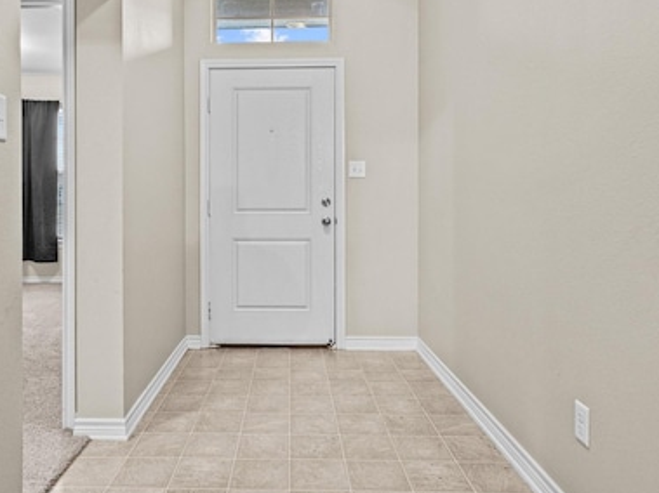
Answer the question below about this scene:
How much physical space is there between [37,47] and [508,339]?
5.88 m

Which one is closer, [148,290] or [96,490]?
[96,490]

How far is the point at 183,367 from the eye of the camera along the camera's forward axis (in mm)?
3646

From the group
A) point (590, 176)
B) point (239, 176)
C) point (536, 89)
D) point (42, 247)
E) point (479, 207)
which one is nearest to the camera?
point (590, 176)

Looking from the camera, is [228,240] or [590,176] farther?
[228,240]

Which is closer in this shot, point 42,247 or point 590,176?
point 590,176

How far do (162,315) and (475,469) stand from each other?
1.87 metres

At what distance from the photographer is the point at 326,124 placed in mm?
4174

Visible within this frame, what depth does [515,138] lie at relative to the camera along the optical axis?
7.80 feet

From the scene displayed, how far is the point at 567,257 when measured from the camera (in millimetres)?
1908

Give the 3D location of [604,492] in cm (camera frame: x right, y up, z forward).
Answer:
(71, -65, 165)

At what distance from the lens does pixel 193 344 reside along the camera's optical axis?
4.11 m

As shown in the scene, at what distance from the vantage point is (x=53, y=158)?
24.7 ft

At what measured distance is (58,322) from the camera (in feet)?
16.9

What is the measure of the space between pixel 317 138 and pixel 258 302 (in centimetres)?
119

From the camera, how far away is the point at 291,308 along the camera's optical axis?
4181 mm

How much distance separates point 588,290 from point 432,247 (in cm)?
204

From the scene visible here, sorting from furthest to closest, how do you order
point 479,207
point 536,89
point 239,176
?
point 239,176, point 479,207, point 536,89

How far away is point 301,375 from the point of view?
3.51 metres

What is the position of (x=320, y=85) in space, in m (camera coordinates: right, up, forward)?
(-0.07, 1.07, 4.17)

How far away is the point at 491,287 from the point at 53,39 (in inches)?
203

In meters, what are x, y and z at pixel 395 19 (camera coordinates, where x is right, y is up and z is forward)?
(0.42, 1.50, 4.21)

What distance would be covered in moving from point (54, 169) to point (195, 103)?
13.9 feet
